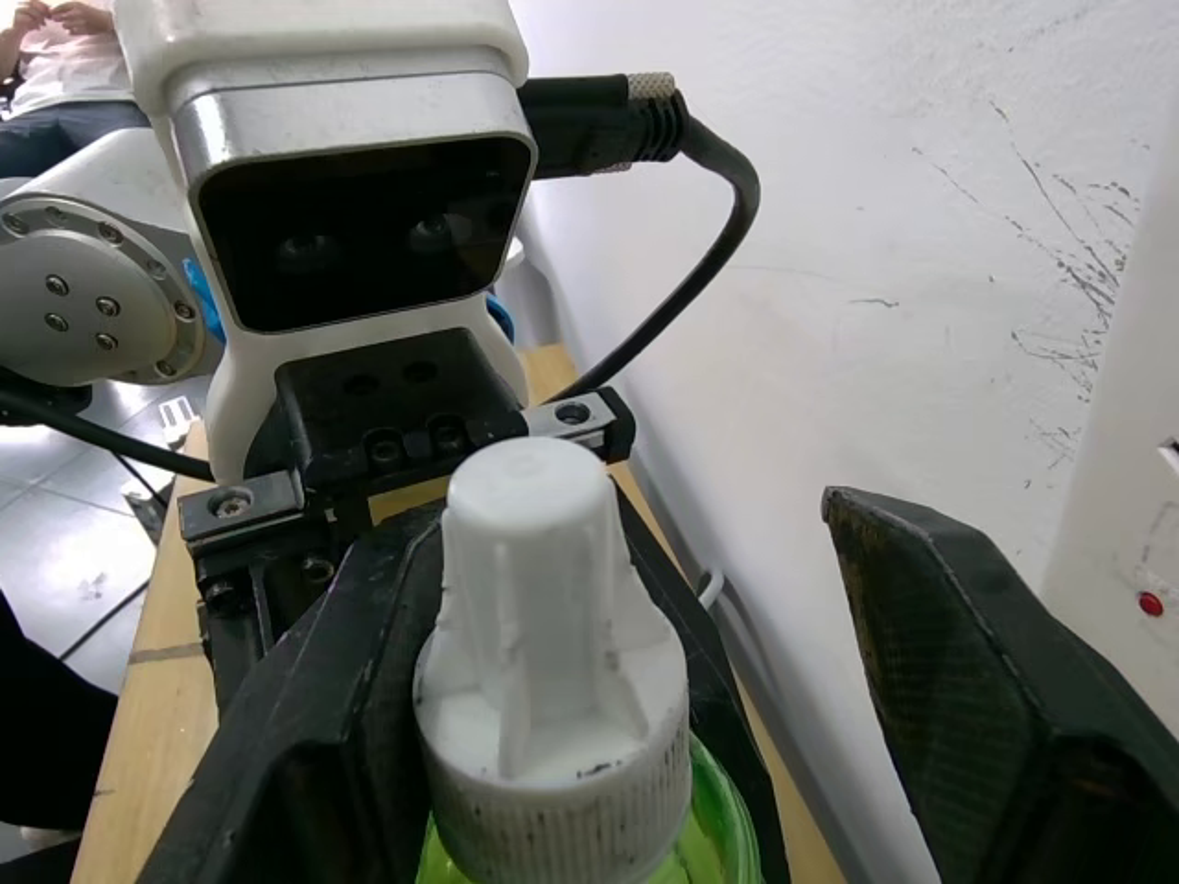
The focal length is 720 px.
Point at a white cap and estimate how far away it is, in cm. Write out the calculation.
Position in the image: (549, 691)
Edges: (418, 665), (685, 658)
Size in the image = sqrt((685 - 418)^2 + (665 - 658)^2) = 267 px
True size: about 2.6 cm
Depth = focal length * true size / size in the image = 720 * 2.6 / 267 = 7.0 cm
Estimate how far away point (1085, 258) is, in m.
0.151
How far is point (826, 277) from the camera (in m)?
0.249
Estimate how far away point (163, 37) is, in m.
0.074
